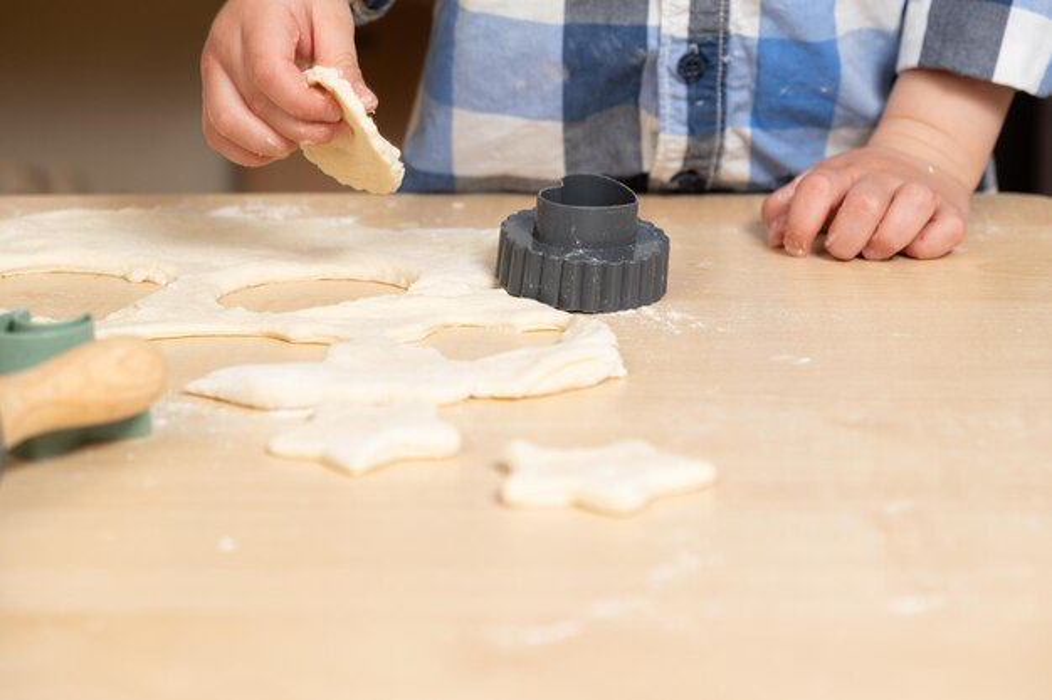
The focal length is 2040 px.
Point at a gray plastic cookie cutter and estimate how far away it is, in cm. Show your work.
Pixel: (583, 249)
Opposite edges: (499, 242), (668, 255)
Apparent size = sqrt((668 - 499)^2 + (255 - 242)^2) = 169 px
Actual size ≈ 6.4 cm
Distance = focal length * actual size / apparent size = 2040 * 6.4 / 169 = 77.3 cm
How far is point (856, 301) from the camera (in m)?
0.79
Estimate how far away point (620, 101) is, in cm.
98.5
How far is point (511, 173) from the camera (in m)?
1.01
